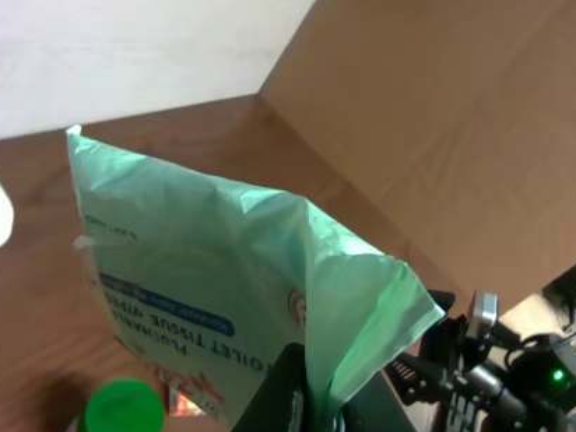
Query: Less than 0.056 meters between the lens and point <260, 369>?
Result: No.
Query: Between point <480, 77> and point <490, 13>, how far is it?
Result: 0.122 meters.
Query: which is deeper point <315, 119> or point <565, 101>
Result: Point <315, 119>.
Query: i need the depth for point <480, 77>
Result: 0.890 meters.
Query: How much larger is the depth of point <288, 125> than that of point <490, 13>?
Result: 0.304 meters.
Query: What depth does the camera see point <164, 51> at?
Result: 0.746 meters.
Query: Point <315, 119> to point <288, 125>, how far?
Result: 0.075 meters.
